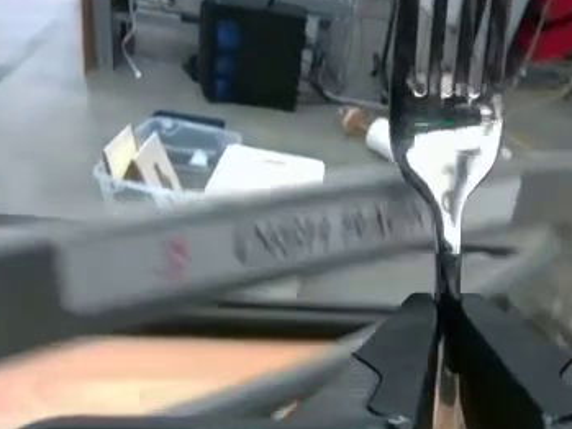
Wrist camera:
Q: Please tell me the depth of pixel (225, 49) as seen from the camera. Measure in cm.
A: 258 centimetres
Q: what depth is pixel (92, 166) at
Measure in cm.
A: 210 centimetres
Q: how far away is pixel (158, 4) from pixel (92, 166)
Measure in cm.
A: 124 centimetres
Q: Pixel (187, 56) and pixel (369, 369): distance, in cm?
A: 323 centimetres
